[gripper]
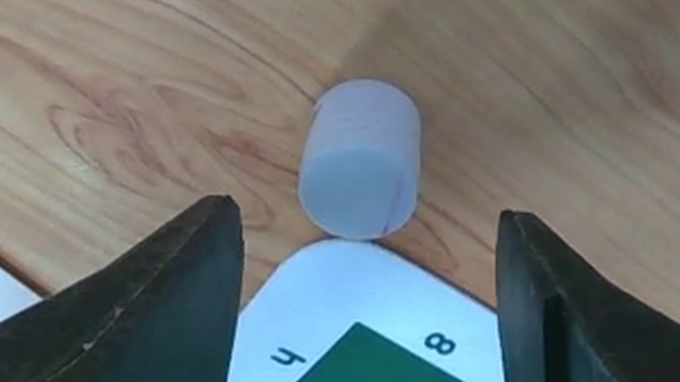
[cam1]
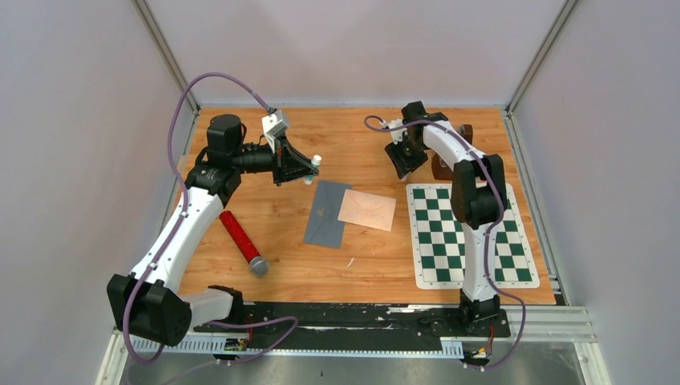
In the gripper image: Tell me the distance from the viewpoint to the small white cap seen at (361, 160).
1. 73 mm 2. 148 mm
2
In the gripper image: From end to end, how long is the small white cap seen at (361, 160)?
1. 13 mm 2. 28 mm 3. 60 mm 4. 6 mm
2
